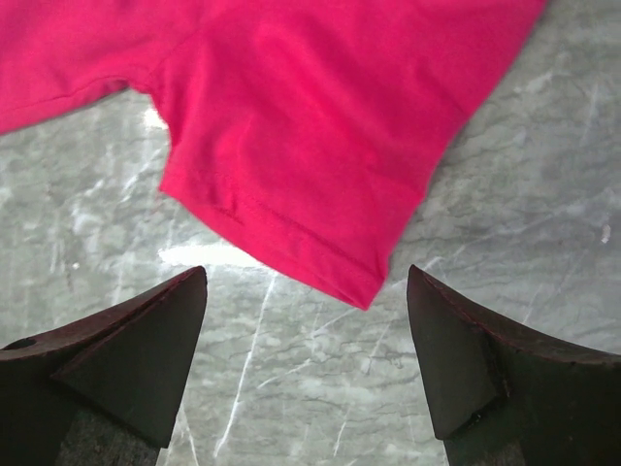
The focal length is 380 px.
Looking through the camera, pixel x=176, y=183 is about 229 mm away.
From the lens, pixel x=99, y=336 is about 81 mm away.
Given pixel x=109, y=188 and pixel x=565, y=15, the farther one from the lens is pixel x=109, y=188.
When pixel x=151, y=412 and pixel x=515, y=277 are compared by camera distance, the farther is pixel x=515, y=277.
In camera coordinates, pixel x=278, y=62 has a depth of 204 mm.
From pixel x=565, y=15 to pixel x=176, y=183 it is 219 mm.
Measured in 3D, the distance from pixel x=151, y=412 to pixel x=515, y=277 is 188 mm.
